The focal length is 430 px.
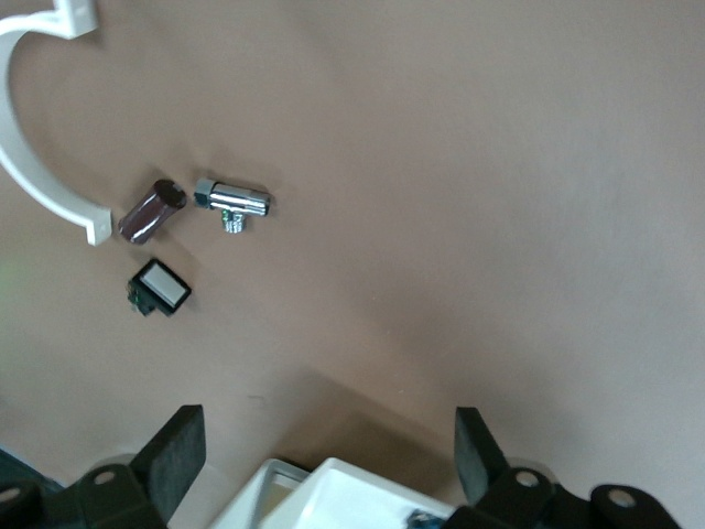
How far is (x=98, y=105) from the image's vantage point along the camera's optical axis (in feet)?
1.094

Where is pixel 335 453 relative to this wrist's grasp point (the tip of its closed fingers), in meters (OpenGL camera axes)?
(-0.016, -0.176, -0.386)

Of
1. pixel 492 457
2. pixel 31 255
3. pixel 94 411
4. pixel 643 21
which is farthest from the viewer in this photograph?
pixel 94 411

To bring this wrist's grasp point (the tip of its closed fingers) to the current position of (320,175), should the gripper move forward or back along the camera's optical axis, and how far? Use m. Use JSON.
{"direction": "forward", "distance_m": 0.173}

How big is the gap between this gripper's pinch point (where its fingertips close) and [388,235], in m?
0.216

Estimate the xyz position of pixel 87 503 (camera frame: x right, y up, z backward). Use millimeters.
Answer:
(-60, -52, -95)

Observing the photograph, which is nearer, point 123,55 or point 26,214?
point 123,55

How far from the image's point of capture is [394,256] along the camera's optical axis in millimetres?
367

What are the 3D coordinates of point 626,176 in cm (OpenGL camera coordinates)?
(19.1, 6.5, -30.0)

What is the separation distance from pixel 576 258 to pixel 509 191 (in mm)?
83

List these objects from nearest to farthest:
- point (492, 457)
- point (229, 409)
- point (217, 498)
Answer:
point (492, 457) → point (229, 409) → point (217, 498)

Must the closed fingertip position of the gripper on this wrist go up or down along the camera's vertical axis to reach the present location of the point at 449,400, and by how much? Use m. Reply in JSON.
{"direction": "down", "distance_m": 0.079}

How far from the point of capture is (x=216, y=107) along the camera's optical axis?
0.320 meters

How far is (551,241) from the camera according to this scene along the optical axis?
0.336 m

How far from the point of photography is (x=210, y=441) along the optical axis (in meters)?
0.581

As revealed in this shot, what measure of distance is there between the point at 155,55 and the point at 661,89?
1.120ft

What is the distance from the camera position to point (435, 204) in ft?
1.098

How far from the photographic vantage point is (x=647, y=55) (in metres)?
0.258

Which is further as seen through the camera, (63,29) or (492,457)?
(63,29)

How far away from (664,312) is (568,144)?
0.581 feet

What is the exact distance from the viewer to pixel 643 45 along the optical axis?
25.6 cm

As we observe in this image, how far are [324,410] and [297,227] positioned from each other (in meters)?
0.244

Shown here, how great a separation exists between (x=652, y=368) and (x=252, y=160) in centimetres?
40.1

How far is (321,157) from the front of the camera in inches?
12.92

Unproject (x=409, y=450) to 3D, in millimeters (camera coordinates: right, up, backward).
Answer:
(65, -221, -519)

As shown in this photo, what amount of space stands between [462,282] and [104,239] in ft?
1.075

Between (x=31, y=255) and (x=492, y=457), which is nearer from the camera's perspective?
(x=492, y=457)
